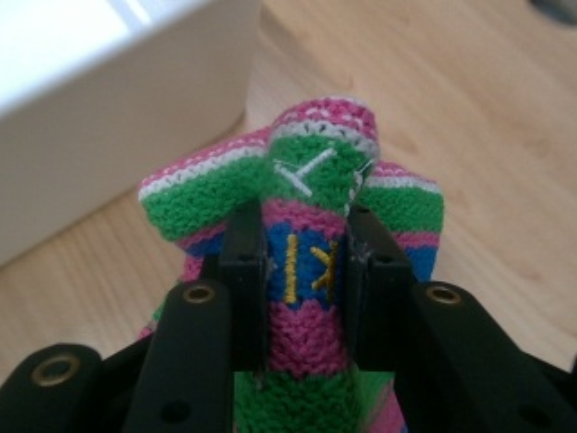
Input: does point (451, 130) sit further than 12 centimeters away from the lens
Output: yes
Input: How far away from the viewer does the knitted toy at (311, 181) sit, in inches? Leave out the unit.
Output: 3.6
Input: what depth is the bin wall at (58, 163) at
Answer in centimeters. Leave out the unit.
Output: 12.9
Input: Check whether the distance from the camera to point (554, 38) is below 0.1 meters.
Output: no
